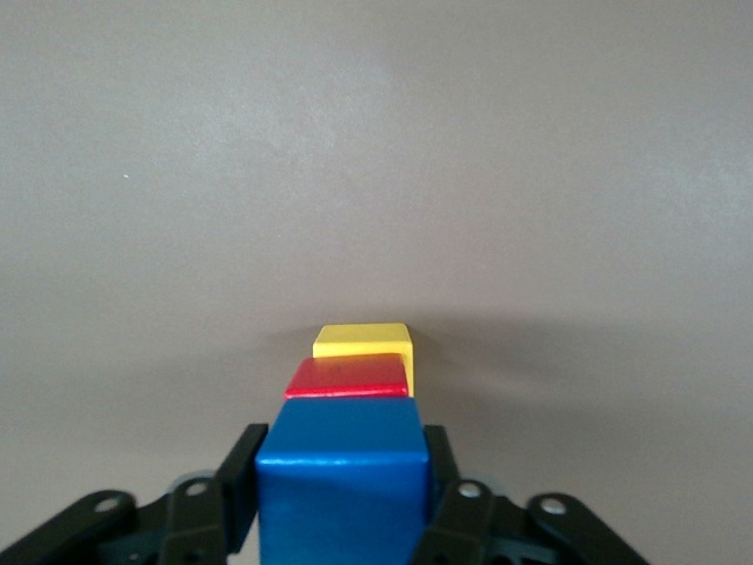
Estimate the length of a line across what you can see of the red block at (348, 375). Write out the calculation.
True size ≈ 4.8 cm
Endpoints: (293, 377), (404, 375)
Apparent size = √((404 - 293)² + (377 - 375)²) = 111 px
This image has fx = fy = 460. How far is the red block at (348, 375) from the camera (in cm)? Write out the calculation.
Depth = focal length × true size / apparent size = 460 × 4.8 / 111 = 19.9 cm
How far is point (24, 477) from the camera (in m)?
0.28
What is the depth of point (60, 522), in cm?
10.2
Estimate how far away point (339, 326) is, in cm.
27.0
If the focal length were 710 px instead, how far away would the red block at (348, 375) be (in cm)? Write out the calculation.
Depth = focal length × true size / apparent size = 710 × 4.8 / 111 = 30.7 cm
